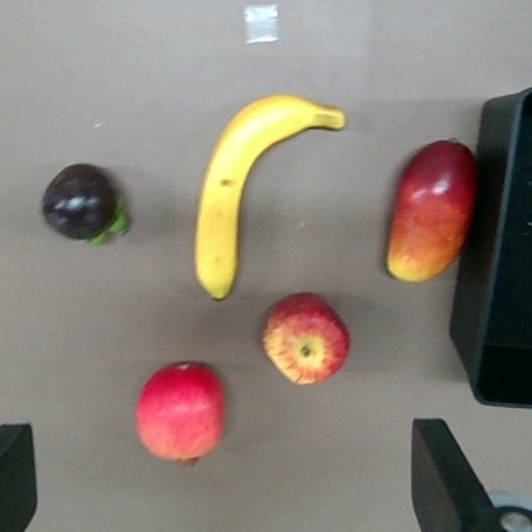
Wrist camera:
1. Quick one: lateral offset from the jaws to the apple at pixel (304, 334) (cm)? Count left as positive.
-3.9
2. How far must you still advance to be level with the banana at pixel (271, 119) (cm)?
35.4
3. Tell me how to nudge the arm so it's aiming right at the banana at pixel (271, 119). I need it in cm. Positive means left and up.
[-1.3, 9.0]
4. Still short of the apple at pixel (304, 334) after the jaws advance 80 centimeters straight ahead? (yes/no)
No.
